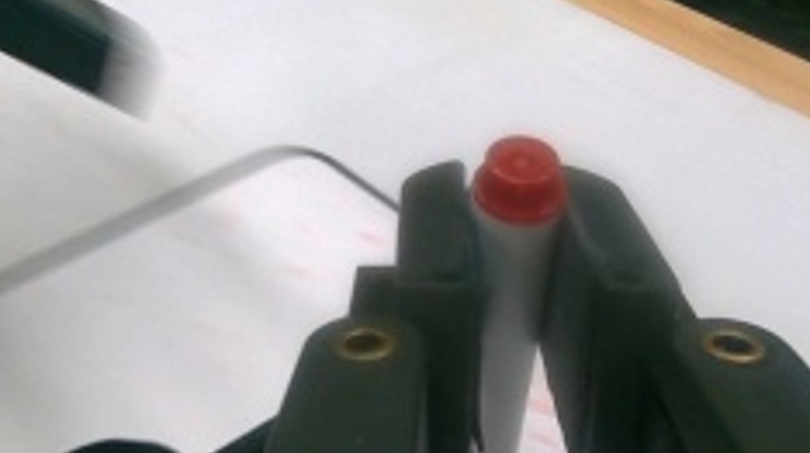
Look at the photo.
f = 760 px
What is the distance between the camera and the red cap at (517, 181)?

Approximately 3.5 inches.

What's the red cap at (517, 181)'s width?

Probably around 0.4 inches.

